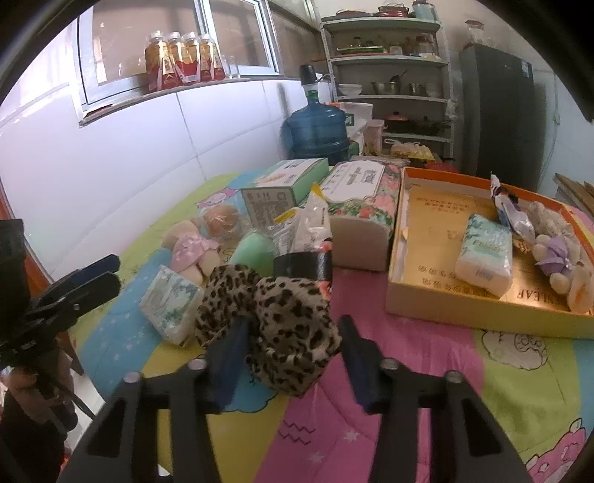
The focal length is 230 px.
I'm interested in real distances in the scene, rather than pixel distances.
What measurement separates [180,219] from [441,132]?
6.772ft

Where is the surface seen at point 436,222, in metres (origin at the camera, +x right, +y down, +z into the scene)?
(0.163, -0.042, 0.222)

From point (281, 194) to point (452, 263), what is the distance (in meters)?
0.175

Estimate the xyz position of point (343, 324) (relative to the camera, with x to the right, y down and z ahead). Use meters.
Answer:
(0.024, 0.031, 0.106)

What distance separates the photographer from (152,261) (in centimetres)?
28.9

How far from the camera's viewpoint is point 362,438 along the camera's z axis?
96 mm

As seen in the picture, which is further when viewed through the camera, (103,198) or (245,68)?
(245,68)

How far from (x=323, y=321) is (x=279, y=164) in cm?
22.8

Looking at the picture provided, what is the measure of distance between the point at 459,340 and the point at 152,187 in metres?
0.556

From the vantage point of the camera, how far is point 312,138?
0.893 metres

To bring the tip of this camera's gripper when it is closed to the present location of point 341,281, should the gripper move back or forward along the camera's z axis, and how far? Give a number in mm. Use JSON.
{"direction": "forward", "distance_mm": 62}

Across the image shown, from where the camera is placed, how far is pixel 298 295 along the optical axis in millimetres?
102

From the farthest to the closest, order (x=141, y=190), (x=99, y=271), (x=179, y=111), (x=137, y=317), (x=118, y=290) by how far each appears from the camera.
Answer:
(x=179, y=111)
(x=141, y=190)
(x=137, y=317)
(x=99, y=271)
(x=118, y=290)

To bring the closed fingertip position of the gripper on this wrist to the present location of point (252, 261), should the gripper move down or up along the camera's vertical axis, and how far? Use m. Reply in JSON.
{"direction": "up", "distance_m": 0.035}

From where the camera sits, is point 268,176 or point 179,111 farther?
point 179,111

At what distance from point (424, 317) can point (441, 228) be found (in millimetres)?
125

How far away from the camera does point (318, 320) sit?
95 mm

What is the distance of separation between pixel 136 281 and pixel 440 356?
0.348 meters

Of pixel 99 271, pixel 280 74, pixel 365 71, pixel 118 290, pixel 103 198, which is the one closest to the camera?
pixel 118 290

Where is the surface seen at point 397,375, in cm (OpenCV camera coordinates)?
(3.7, 4.1, 6.8)

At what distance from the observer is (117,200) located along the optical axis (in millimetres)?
336

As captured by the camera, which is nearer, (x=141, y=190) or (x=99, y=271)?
(x=99, y=271)

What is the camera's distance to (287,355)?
0.099 m

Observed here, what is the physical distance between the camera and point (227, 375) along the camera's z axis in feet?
0.256

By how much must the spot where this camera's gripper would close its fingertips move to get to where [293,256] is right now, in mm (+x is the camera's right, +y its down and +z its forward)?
(-2, -38, 19)

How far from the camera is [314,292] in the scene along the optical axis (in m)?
0.103

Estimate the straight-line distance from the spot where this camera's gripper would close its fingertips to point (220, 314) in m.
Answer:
0.045
